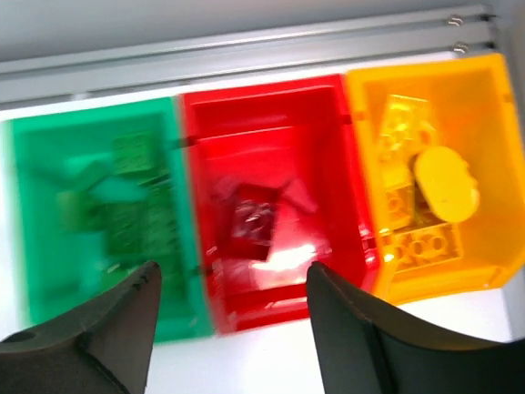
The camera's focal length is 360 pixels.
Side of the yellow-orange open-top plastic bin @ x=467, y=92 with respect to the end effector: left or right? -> Right.
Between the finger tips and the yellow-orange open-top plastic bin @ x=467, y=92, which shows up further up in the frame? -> The yellow-orange open-top plastic bin @ x=467, y=92.
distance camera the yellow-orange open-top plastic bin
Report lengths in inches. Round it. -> 11 inches.
